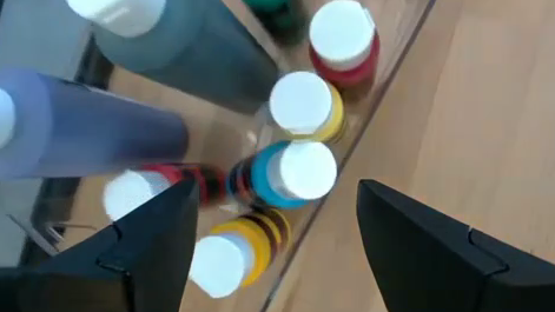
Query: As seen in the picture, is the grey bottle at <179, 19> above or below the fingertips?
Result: In the picture, the grey bottle at <179, 19> is above the fingertips.
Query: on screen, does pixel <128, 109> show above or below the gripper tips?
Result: In the camera image, pixel <128, 109> is above the gripper tips.
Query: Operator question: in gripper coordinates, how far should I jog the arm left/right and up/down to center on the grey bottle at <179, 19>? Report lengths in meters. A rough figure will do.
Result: Shift 0.03m left and 0.05m up.
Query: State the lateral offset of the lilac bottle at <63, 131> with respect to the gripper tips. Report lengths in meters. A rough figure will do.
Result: Looks like 0.09m left.
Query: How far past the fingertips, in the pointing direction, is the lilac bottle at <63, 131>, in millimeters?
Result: Around 58mm to go.
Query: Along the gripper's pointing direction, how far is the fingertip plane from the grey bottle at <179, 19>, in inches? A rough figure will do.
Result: The grey bottle at <179, 19> is 2in ahead.
